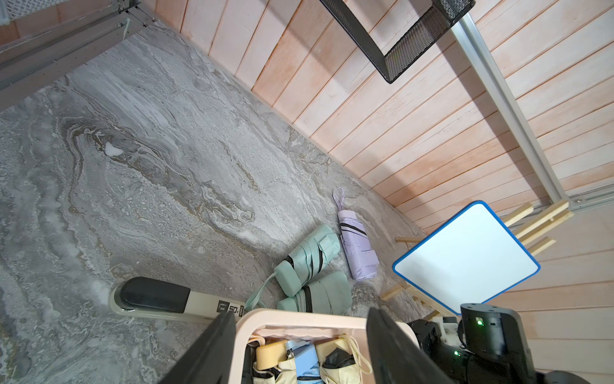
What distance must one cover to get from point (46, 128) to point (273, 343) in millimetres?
391

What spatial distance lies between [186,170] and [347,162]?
0.480 meters

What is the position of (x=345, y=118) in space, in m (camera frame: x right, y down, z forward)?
(0.120, -0.200, 0.588)

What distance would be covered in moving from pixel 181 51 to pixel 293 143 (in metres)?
0.300

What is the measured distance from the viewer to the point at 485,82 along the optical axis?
439 millimetres

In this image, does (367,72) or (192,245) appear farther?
(367,72)

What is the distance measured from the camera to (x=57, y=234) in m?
0.240

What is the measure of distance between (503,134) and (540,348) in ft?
1.821

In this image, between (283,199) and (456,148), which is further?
(456,148)

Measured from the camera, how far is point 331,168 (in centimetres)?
62.2

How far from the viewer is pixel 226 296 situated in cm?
32.0

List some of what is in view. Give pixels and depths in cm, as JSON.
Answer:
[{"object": "cream-and-black bar", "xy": [150, 296], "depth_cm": 22.2}]

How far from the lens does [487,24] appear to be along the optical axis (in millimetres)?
410

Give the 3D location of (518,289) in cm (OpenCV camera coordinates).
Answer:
(68.1, 27.1, 67.0)

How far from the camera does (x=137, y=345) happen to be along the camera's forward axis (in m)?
0.243

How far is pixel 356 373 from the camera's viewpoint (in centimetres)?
31.8

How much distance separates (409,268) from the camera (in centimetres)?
46.2

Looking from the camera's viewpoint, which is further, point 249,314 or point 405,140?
point 405,140
